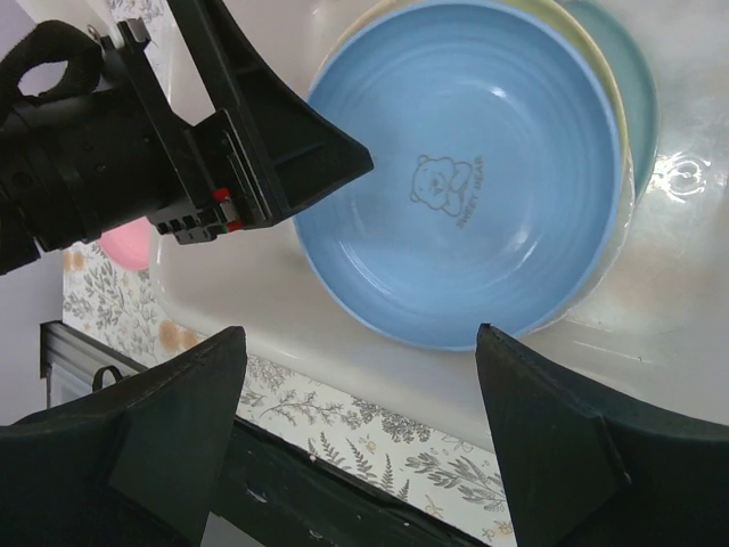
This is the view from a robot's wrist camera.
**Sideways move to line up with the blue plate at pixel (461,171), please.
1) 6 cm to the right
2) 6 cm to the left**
1

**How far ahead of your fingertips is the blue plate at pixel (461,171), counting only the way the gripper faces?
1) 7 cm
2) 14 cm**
2

